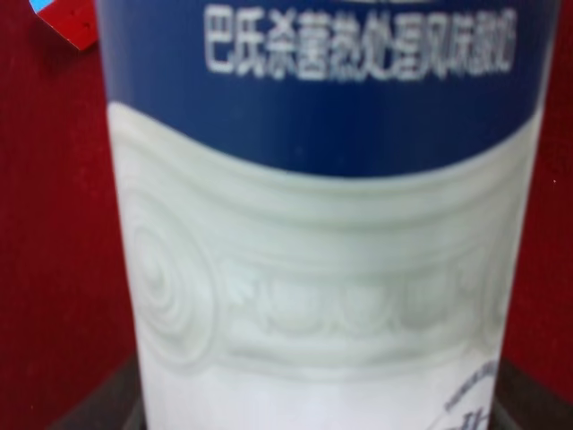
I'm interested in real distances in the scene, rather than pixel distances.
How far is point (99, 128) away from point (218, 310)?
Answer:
About 38.8 centimeters.
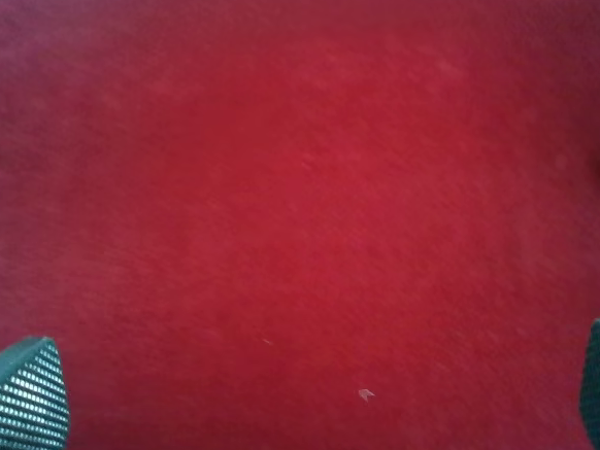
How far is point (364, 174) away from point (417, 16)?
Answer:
About 16.9 centimeters.
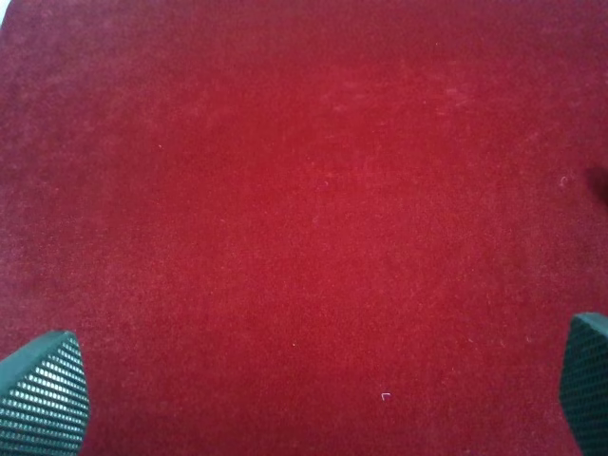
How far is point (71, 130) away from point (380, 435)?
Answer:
About 34.5 centimeters.
